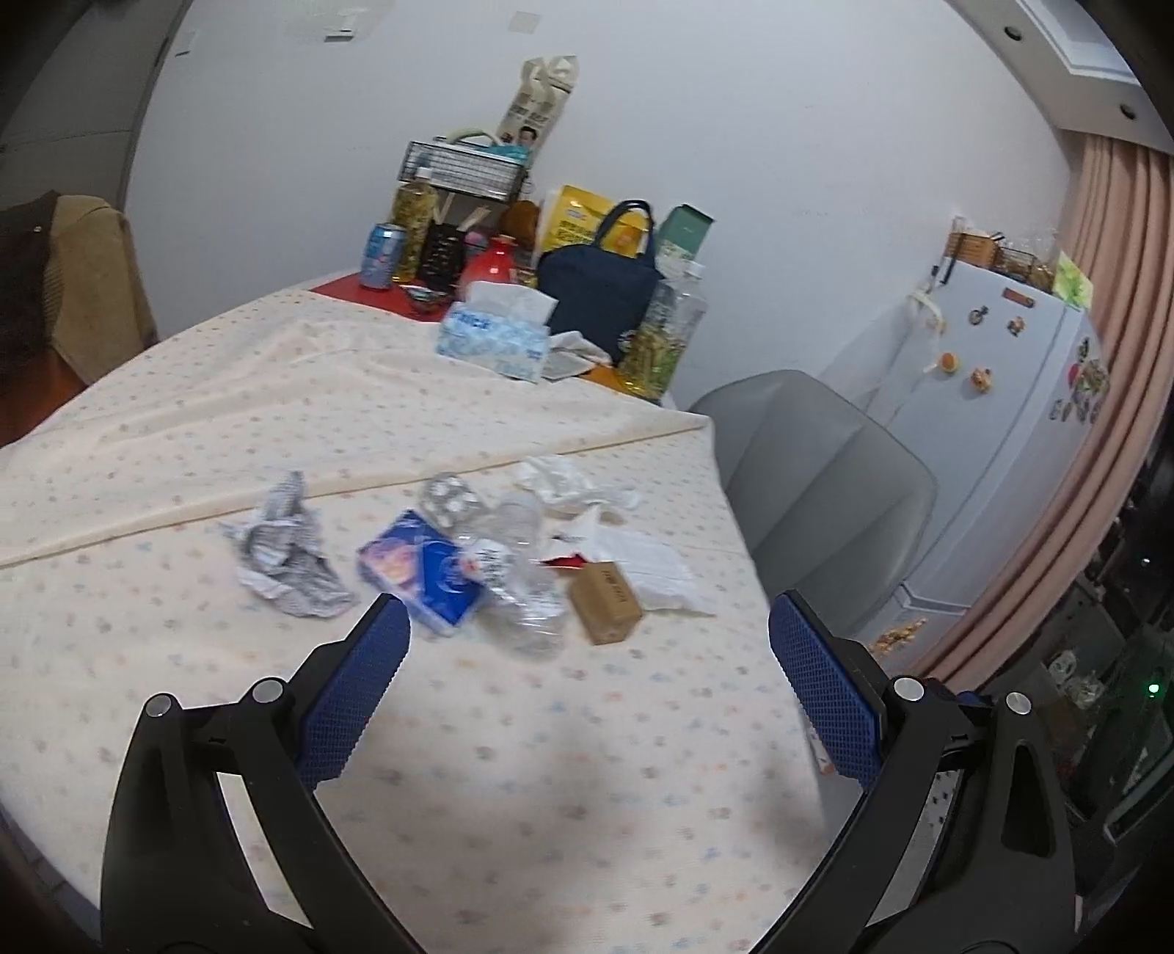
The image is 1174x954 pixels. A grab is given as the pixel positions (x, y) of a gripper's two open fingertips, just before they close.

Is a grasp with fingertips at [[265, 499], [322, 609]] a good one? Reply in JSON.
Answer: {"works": true}

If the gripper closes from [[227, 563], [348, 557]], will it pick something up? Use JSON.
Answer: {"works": true}

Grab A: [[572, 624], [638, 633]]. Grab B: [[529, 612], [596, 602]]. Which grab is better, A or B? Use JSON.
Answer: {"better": "A", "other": "finger_hits_object"}

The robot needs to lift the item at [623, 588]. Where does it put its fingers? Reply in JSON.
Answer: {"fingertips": [[575, 569], [637, 651]]}

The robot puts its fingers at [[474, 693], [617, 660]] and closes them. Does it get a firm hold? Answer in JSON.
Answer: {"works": false, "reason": "misses"}

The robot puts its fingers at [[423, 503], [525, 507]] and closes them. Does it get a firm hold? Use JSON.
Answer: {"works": false, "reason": "slips"}

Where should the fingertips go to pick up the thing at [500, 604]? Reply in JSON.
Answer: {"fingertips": [[437, 553], [551, 550]]}

